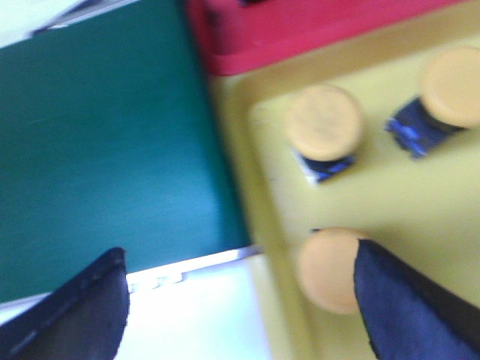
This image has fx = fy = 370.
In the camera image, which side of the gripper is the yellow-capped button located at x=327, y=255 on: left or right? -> right
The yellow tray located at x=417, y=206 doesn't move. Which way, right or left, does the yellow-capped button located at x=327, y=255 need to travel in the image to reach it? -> right
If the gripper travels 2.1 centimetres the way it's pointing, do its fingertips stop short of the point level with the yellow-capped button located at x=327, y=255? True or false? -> True.
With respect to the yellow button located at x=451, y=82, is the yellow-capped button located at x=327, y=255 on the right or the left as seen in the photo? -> left
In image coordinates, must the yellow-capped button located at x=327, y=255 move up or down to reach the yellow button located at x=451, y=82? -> up
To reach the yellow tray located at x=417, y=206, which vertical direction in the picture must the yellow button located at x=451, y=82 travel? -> down
